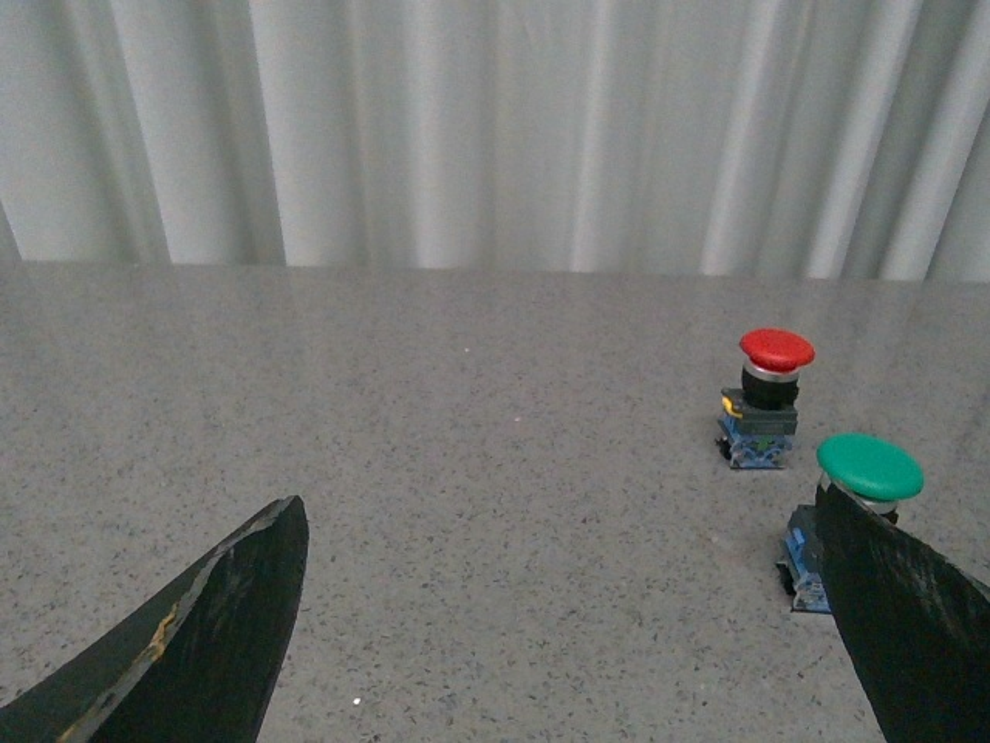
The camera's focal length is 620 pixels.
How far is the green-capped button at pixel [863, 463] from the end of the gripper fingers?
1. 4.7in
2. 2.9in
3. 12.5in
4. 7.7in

4

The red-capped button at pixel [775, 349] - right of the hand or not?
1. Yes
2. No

1

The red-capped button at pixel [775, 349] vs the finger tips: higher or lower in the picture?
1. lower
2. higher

2

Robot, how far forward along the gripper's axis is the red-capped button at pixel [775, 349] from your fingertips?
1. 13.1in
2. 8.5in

2

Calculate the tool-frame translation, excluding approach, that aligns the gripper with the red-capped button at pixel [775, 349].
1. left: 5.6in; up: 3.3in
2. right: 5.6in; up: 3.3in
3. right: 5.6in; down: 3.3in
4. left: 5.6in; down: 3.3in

3

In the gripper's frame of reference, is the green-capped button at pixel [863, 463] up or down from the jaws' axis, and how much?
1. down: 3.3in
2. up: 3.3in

1

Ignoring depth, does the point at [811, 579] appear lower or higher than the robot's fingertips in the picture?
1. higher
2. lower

2

